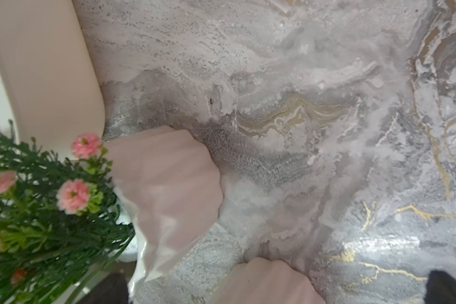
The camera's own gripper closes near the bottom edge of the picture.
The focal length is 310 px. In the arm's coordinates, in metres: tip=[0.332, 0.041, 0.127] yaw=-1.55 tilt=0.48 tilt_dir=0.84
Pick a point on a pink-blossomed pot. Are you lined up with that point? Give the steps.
Pink-blossomed pot: pixel (164, 169)
Going straight down, the gripper lands at: (337, 173)
Offset right in the image ≈ -0.100 m
Offset up in the image ≈ 0.004 m
Image right, in the arm's axes = (cos(yaw), sin(yaw)) = (cos(-1.55), sin(-1.55)) = (0.021, -1.000)
Image up, in the arm's axes = (-sin(yaw), cos(yaw)) = (1.000, 0.021)
Move = offset right × image right + offset up × image up = -0.100 × (0.021, -1.000) + 0.004 × (1.000, 0.021) = (0.002, 0.100) m
Target = tip + move = (0.332, 0.041) + (0.002, 0.100) = (0.334, 0.141) m
Length of the move = √(0.002² + 0.100²) = 0.100 m
Lined up (within 0.02 m)? 0.100 ≥ 0.02, so no
